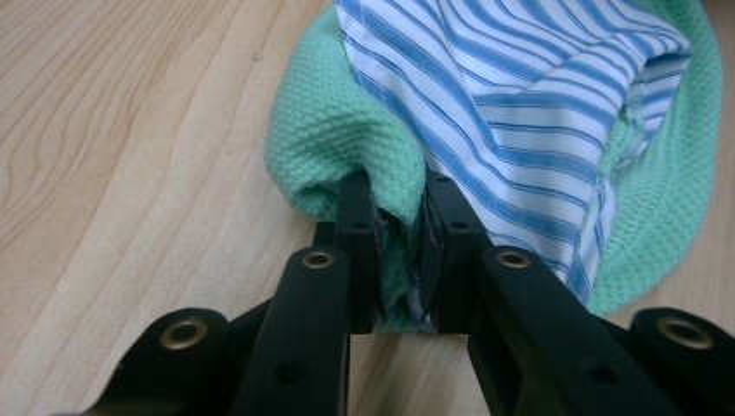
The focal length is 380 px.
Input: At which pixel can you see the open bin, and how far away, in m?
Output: no open bin in this image
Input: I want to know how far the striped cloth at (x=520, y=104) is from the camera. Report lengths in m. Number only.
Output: 0.116
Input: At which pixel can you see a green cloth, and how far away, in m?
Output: (x=342, y=148), 0.097 meters
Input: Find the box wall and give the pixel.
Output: not found
